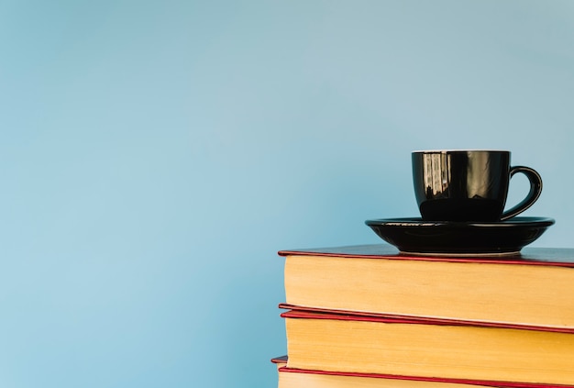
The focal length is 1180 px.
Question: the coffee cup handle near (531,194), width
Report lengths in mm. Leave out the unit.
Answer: 29

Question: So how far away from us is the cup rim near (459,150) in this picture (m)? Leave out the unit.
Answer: 0.939

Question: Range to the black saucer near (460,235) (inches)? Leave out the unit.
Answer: 35.4

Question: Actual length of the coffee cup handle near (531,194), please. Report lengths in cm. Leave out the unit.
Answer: 4.4

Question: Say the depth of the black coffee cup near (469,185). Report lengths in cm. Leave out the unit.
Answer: 94.0

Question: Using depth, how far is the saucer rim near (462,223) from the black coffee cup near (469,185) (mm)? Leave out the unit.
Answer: 56

